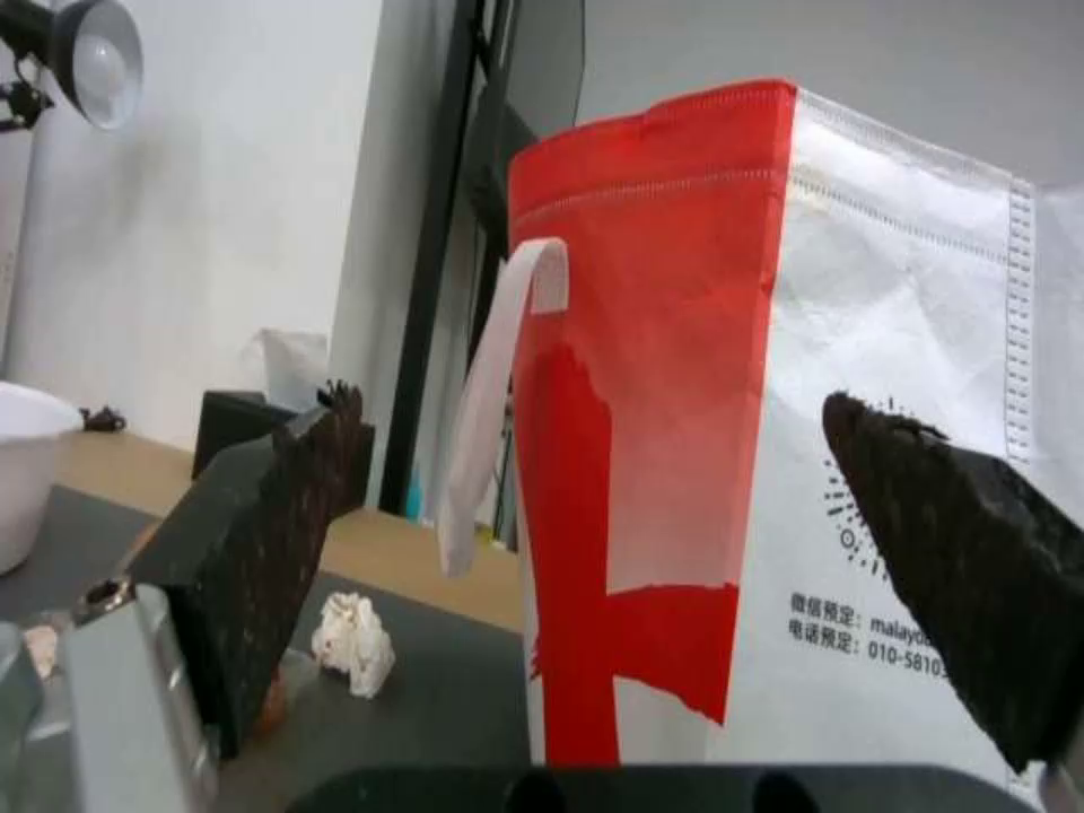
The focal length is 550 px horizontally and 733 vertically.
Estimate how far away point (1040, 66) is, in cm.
233.2
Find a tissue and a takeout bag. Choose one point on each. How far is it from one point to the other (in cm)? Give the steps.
Tissue: pixel (351, 641), depth: about 41.4 cm
Takeout bag: pixel (740, 252), depth: about 18.8 cm
Offset in the image plane: about 27.5 cm
Depth offset = 41.4 - 18.8 = 22.6 cm
Distance = sqrt(offset in the image plane^2 + depth offset^2) = sqrt(27.5^2 + 22.6^2) = 35.6 cm
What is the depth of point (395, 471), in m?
0.99
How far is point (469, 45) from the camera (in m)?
0.95
